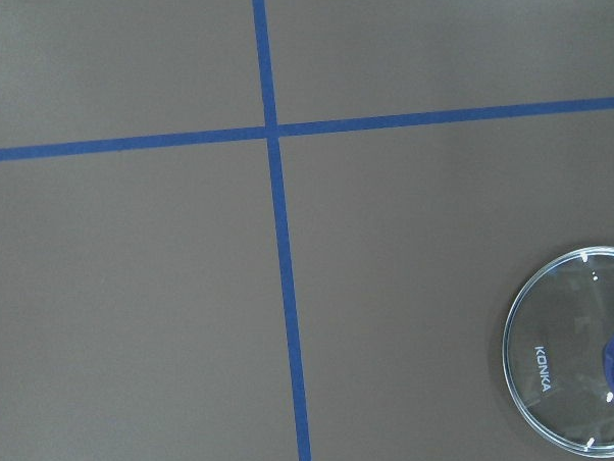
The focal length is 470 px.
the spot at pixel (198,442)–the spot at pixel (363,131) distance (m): 0.286
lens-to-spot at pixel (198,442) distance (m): 0.379
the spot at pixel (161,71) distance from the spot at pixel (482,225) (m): 0.293
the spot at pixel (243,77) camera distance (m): 0.390
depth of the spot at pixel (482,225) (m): 0.395
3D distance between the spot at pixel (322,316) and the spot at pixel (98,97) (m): 0.254
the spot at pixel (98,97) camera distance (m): 0.384
